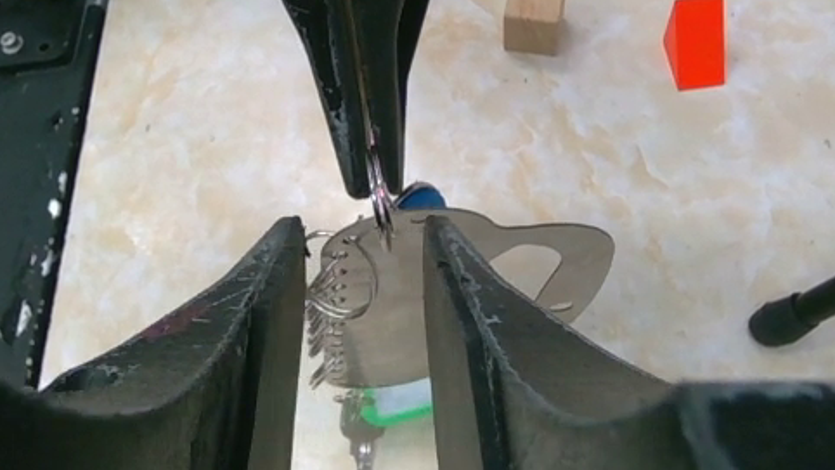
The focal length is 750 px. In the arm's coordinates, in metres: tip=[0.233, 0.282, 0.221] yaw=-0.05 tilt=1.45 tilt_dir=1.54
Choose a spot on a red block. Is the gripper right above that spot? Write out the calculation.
Red block: at (699, 13)
Going straight down, the gripper lands at: (380, 291)
Gap right in the picture ~ 0.152 m
Gap up in the picture ~ 0.200 m
Picture right, in the arm's axes = (cos(yaw), sin(yaw)) = (cos(-0.05), sin(-0.05)) = (0.999, -0.050)
Picture up, in the arm's axes = (-sin(yaw), cos(yaw)) = (0.050, 0.999)
Move = gap right * picture right + gap up * picture up = 0.152 * (0.999, -0.050) + 0.200 * (0.050, 0.999) = (0.162, 0.192) m
Goal = tip + move = (0.233, 0.282) + (0.162, 0.192) = (0.395, 0.474) m
Distance to move = sqrt(0.162**2 + 0.192**2) = 0.251 m
Lined up (within 0.02 m)? 0.251 >= 0.02, so no
